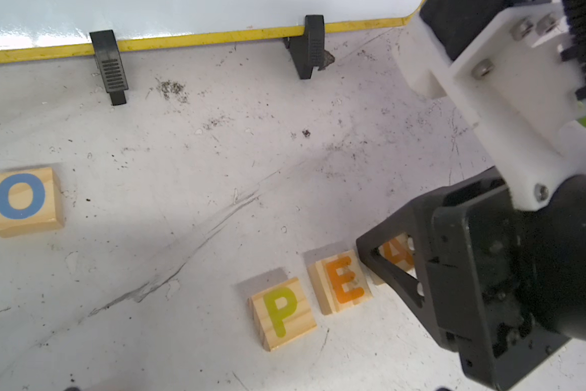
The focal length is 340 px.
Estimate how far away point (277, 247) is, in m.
0.22
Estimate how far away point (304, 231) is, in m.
0.23
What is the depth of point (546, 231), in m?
0.12
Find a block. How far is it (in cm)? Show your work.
Position in the image: (25, 192)
Endpoints: (20, 171), (28, 232)
Size in the image = √((28 − 20)² + (232 − 171)²) = 62 px
Real size ≈ 3.1 cm
Distance = focal length × real size ÷ size in the image = 340 × 3.1 ÷ 62 = 17.0 cm
